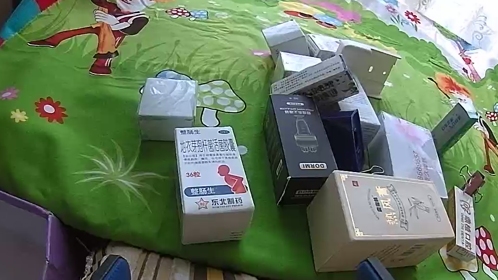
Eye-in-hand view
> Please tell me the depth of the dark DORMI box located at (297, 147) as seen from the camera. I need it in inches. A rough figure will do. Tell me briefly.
Somewhere near 8 inches.
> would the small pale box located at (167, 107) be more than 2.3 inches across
No
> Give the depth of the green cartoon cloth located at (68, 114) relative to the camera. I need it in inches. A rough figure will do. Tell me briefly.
Maybe 9 inches.
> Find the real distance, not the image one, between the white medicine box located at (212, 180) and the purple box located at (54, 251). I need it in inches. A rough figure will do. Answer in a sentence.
It's about 5 inches.
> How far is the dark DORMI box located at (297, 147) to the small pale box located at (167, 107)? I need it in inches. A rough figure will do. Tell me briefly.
Around 4 inches, point to point.
